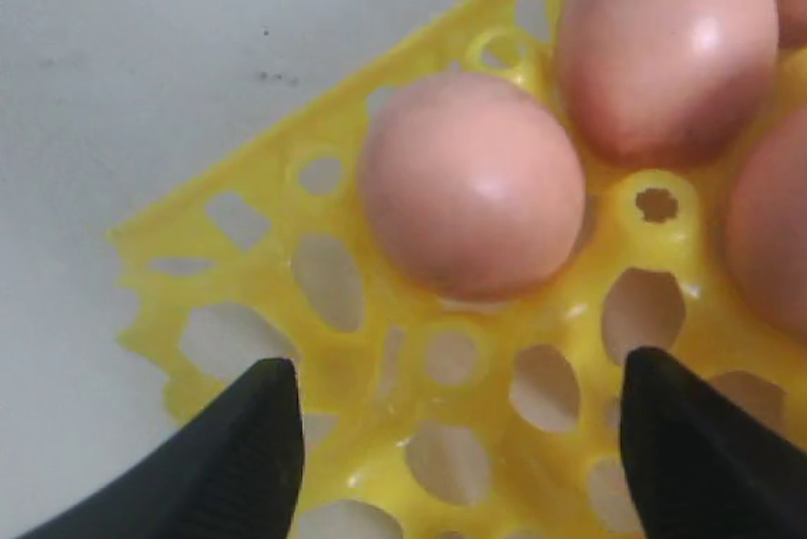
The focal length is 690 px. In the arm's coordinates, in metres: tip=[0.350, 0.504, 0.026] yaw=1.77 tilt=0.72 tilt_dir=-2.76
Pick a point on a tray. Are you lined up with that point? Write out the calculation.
Tray: pixel (424, 467)
Where the gripper would land if lowered vertically: (483, 422)
Gap right in the picture ≈ -0.013 m
Gap up in the picture ≈ -0.010 m
Picture right, in the arm's axes = (cos(yaw), sin(yaw)) = (cos(1.77), sin(1.77)) = (-0.198, 0.980)
Picture up, in the arm's axes = (-sin(yaw), cos(yaw)) = (-0.980, -0.198)
Move = gap right × picture right + gap up × picture up = -0.013 × (-0.198, 0.980) + (-0.010) × (-0.980, -0.198) = (0.012, -0.011) m
Goal = tip + move = (0.350, 0.504) + (0.012, -0.011) = (0.362, 0.493) m
Distance to move = √(0.012² + (-0.011)²) = 0.016 m
Lined up (within 0.02 m)? 0.016 < 0.02, so yes
